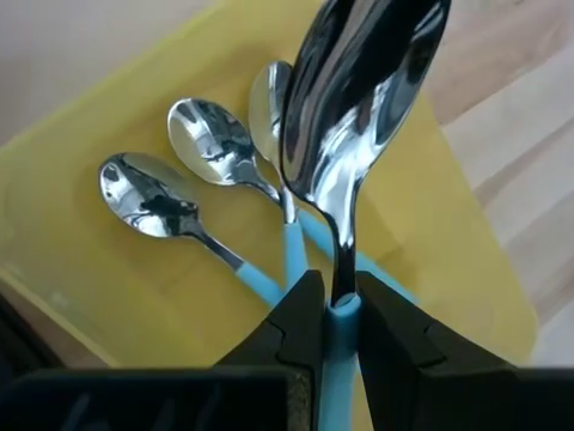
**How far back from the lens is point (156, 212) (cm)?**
~15.4 cm.

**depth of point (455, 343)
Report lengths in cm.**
~6.4 cm.

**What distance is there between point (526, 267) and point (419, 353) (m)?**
~0.233 m.

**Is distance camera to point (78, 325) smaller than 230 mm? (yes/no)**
Yes.

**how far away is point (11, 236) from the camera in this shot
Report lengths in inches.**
~5.9 in.

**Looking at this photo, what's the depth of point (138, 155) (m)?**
~0.151 m.

